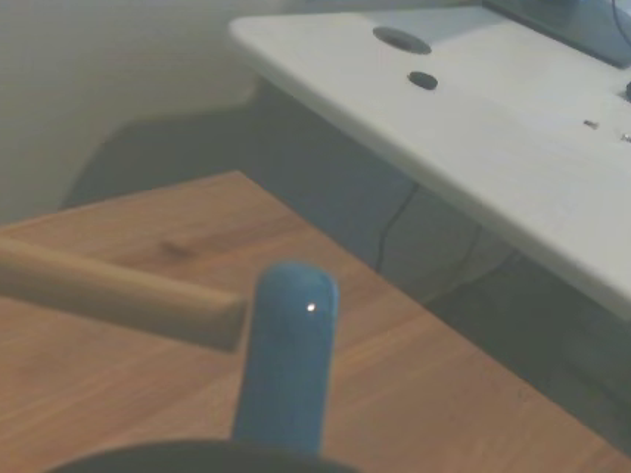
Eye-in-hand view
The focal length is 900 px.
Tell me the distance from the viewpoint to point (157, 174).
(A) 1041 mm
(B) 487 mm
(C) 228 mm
(A) 1041 mm
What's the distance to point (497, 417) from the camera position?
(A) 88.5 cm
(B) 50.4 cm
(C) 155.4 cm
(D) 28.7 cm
(B) 50.4 cm
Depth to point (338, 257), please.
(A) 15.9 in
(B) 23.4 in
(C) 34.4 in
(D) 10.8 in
(B) 23.4 in
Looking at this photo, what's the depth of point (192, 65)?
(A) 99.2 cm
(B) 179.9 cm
(A) 99.2 cm
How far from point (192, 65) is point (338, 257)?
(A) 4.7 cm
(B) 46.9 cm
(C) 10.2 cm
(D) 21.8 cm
(B) 46.9 cm
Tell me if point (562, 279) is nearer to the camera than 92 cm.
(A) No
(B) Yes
(B) Yes
